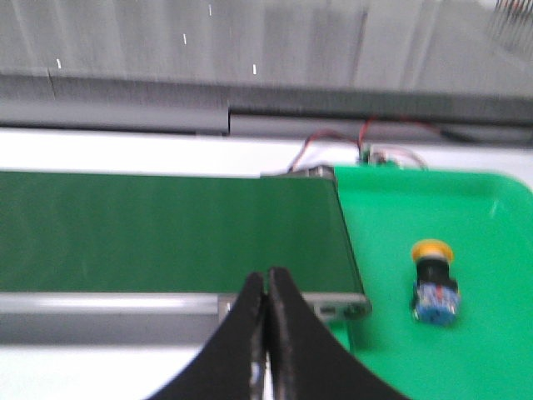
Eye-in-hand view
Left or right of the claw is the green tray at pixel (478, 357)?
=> Hmm, right.
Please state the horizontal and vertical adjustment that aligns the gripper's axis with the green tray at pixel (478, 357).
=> It's 17.3 cm to the right and 17.9 cm down in the gripper's frame.
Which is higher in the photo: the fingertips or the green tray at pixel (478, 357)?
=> In the photo, the fingertips appear higher than the green tray at pixel (478, 357).
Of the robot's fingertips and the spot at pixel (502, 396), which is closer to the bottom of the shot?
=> The spot at pixel (502, 396) is closer to the bottom edge than the robot's fingertips.
